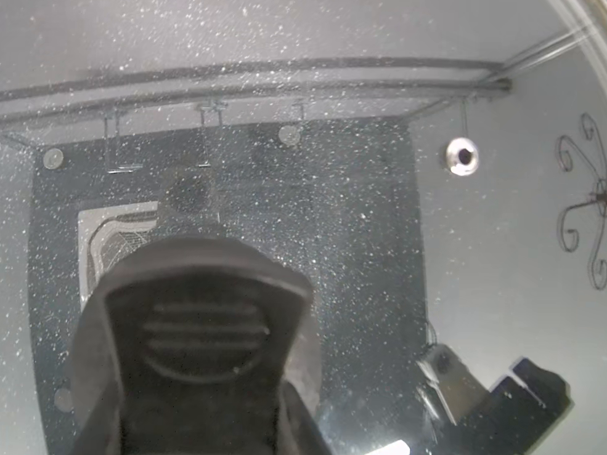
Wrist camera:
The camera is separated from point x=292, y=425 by 8.7 cm.
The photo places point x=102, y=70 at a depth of 12.9 cm.
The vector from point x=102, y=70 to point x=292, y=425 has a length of 11.8 cm.
